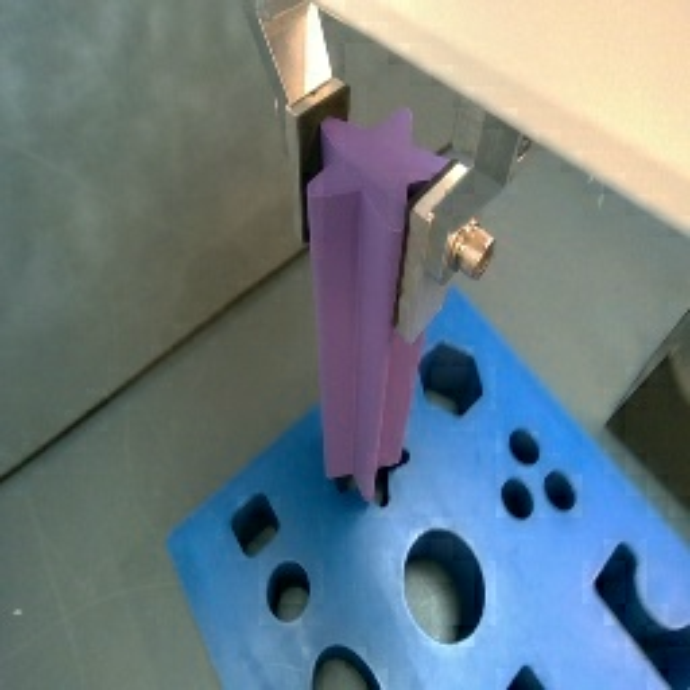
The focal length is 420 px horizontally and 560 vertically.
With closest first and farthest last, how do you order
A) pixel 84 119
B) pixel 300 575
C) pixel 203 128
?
1. pixel 300 575
2. pixel 84 119
3. pixel 203 128

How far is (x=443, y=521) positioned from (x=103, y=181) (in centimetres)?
28.2

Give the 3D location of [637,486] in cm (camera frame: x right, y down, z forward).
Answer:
(21.4, 7.4, 29.8)

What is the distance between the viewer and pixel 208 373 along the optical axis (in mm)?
330

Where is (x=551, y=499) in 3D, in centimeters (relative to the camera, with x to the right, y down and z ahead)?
(13.3, 7.1, 25.9)

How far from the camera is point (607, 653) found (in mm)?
208

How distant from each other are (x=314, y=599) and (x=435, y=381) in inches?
5.92

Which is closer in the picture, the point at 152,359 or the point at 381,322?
the point at 381,322

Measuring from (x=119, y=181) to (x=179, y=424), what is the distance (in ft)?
0.452

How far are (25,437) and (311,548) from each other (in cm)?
21.4

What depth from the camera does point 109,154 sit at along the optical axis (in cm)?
29.5

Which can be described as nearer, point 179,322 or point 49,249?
point 49,249

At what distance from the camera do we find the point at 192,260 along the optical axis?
33.1 cm

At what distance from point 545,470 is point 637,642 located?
0.270 feet

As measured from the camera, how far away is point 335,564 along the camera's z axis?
0.225 meters

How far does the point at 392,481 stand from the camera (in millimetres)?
245

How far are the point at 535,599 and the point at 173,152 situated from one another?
32.3 cm

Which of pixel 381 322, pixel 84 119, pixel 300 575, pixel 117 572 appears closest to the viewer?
pixel 381 322

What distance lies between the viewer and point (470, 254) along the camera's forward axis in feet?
0.350

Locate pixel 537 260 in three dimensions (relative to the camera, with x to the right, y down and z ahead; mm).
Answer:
(187, -61, 391)

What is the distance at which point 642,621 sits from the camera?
223mm

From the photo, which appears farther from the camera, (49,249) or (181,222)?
(181,222)

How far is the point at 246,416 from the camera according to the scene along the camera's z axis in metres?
0.315
